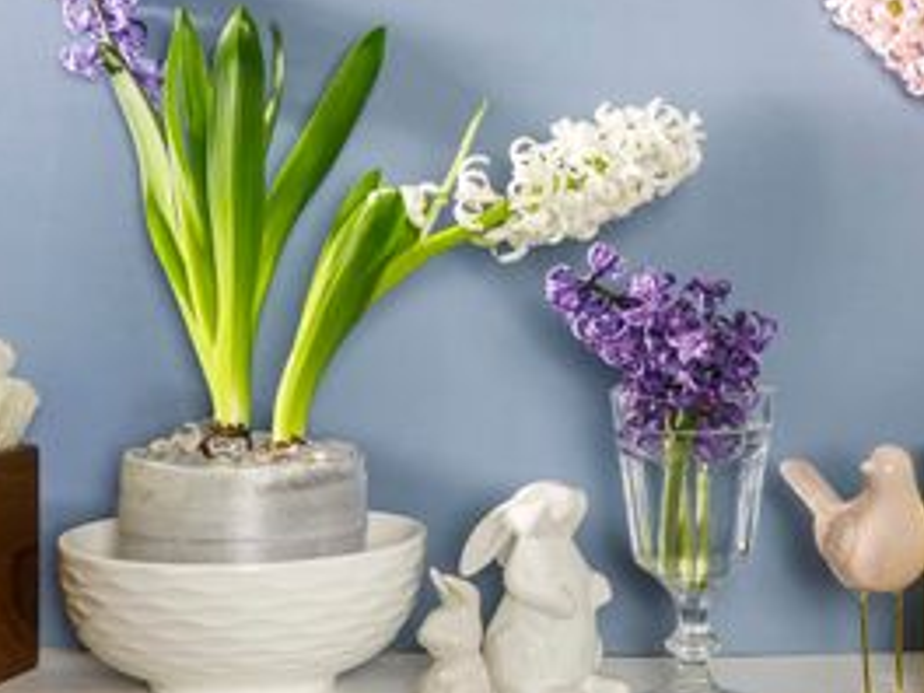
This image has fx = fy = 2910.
**Question:** The gray concrete pot at (x=239, y=502) — real length in feet?
**Answer:** 0.4 feet

**Question:** What's the distance from my viewpoint to the small bunny figurine at (x=544, y=603) in feet?
**Answer:** 4.6 feet

**Question:** For the log: distance between the gray concrete pot at (x=239, y=502) and the white bird figurine at (x=873, y=558) in feet?
**Answer:** 1.0 feet

